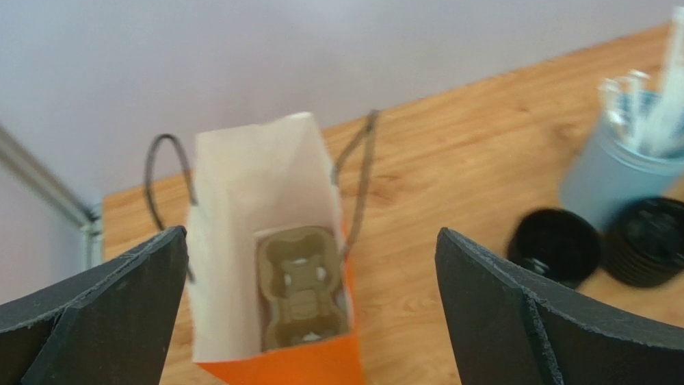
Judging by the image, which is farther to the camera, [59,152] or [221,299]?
[59,152]

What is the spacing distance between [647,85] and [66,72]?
87.5 cm

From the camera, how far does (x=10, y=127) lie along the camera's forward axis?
554 millimetres

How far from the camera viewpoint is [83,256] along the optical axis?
2.256 ft

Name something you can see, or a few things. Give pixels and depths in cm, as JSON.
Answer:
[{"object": "bag", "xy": [290, 373], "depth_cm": 35.2}, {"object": "moulded cardboard cup tray", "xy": [302, 288], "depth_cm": 55.5}]

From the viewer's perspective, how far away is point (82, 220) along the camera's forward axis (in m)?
0.70

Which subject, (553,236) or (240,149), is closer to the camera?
(240,149)

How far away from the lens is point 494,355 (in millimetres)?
104

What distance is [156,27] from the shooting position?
51.9cm

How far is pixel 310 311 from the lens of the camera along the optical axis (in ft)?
1.75

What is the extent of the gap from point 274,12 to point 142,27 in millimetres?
163

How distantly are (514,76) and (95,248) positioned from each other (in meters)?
0.76

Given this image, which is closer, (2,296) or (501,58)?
(2,296)

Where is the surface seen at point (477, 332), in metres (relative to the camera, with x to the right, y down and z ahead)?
(0.034, 0.035, 0.114)

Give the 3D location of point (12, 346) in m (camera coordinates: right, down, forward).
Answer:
(-0.048, 0.022, 0.061)

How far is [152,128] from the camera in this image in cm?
63.6

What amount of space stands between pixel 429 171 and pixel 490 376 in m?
0.60

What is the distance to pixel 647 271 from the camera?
1.731 ft
